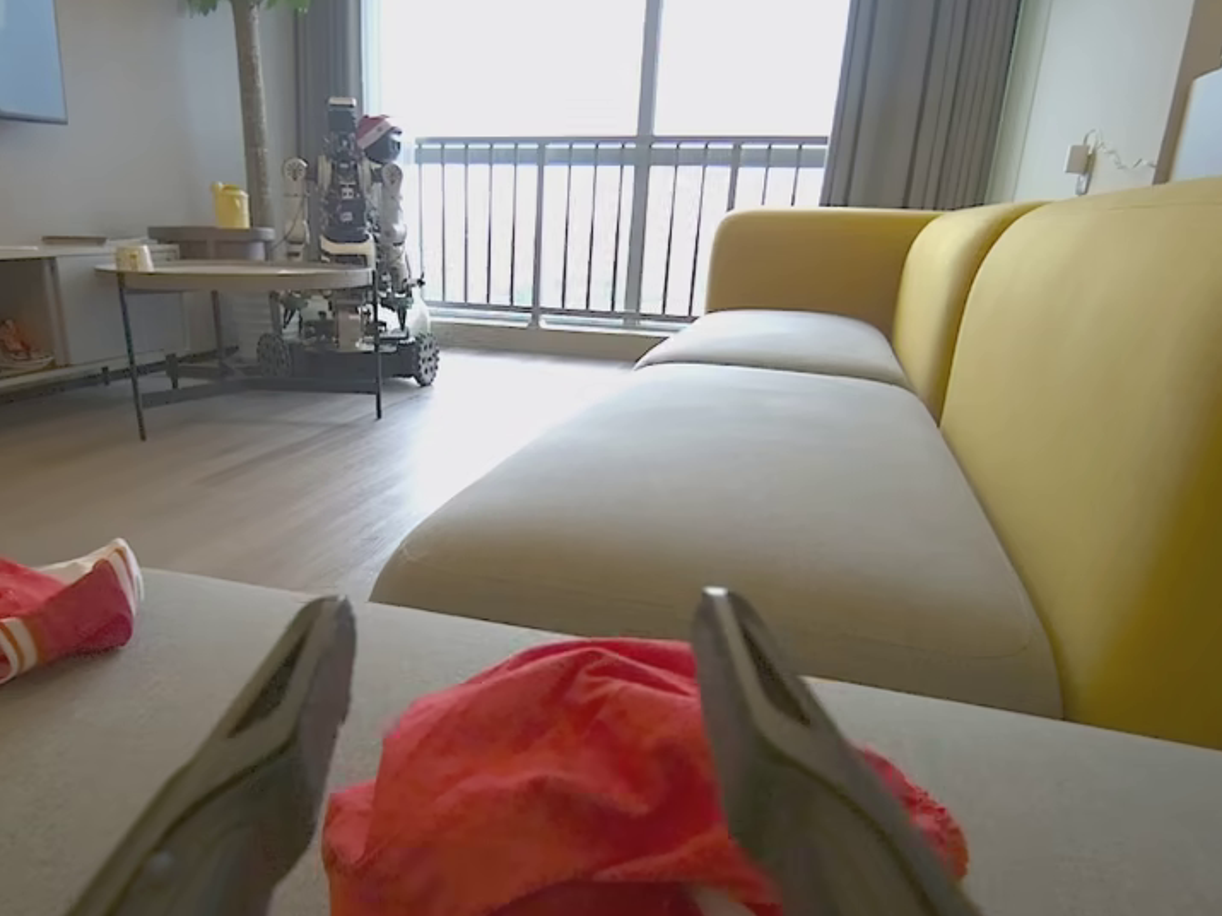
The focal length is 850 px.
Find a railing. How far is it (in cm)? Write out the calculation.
Pixel: (558, 219)
Edges: (616, 137), (616, 322)
Size in pixels = 322 − 137 = 185 px
True size ≈ 78.0 cm
Distance from the camera = focal length × true size / size in pixels = 850 × 78.0 / 185 = 358.4 cm
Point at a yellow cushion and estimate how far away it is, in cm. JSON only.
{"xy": [954, 245], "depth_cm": 160.5}
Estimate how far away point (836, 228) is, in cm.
247.4
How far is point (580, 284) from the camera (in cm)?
382.9
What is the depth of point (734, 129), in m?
3.441
